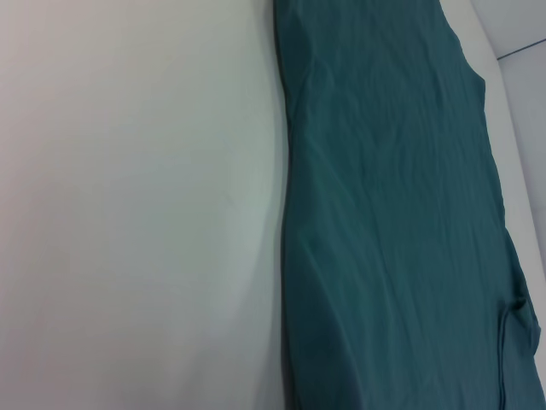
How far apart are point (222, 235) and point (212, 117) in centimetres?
5.2

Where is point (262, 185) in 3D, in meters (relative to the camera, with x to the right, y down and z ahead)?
(-0.002, -0.010, 0.238)

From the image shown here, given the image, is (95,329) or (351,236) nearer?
(95,329)

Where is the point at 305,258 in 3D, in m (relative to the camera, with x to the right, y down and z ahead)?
(0.018, 0.023, 0.237)

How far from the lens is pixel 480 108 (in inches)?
29.84

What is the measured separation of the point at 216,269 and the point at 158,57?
0.277 feet

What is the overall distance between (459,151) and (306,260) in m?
0.41

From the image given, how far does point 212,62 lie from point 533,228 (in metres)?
0.86

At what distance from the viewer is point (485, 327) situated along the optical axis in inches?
18.83

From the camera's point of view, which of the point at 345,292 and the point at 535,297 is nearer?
the point at 345,292

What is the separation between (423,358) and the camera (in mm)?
332

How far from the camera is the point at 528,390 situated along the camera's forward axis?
52.4 centimetres

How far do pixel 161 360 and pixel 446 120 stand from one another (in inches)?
19.26

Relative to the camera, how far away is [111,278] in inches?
6.09

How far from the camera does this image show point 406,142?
43.2 cm

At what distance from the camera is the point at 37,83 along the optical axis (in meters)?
0.15

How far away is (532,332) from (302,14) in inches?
16.95

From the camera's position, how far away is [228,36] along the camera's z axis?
24.8 centimetres

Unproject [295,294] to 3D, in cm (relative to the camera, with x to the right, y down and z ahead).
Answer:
(1.3, 3.8, 22.8)

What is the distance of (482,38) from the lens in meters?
1.01

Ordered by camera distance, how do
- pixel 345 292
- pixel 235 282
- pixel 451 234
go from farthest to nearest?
pixel 451 234, pixel 345 292, pixel 235 282

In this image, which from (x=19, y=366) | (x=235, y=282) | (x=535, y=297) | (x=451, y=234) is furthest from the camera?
(x=535, y=297)

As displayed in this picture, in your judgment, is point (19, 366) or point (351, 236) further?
point (351, 236)
